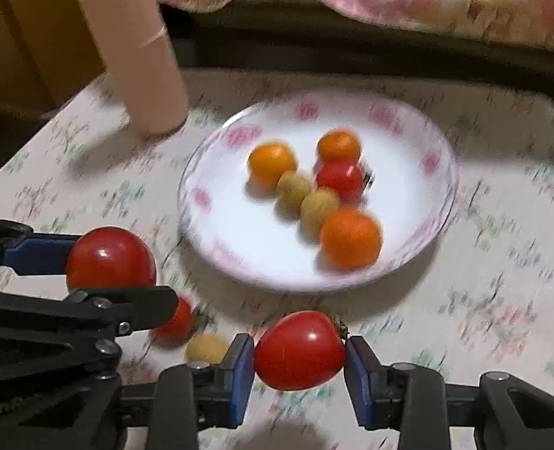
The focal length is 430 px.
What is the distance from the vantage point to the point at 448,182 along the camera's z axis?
0.826 feet

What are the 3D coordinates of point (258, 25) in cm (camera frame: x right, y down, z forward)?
(-1.9, -18.7, 37.5)

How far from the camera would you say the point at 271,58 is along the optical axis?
372 millimetres

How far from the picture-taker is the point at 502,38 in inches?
9.81

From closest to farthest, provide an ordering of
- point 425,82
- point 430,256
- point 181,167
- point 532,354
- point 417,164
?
point 532,354 < point 430,256 < point 417,164 < point 425,82 < point 181,167

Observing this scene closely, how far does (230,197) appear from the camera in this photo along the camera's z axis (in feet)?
1.011

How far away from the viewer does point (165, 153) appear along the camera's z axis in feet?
1.220

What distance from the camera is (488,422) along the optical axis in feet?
0.234

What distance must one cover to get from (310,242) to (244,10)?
242mm

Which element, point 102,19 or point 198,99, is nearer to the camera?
point 102,19

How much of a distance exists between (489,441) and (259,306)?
195 millimetres

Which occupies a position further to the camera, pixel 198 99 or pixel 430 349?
pixel 198 99

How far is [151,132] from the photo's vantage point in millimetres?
385

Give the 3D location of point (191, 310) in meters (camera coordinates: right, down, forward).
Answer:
(-0.050, 0.049, 0.247)

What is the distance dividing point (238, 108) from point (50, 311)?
1.049 feet

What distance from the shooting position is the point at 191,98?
422 millimetres

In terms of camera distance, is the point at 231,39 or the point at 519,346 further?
the point at 231,39

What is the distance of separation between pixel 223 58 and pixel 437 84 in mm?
203

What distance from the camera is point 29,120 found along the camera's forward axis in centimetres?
78.6

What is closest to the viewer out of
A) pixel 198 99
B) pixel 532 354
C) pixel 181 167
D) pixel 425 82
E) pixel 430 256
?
pixel 532 354

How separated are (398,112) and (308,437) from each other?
0.232 metres

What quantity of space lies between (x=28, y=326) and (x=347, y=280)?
16.3 cm

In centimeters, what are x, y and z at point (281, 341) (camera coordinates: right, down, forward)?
(0.1, 3.7, 13.5)
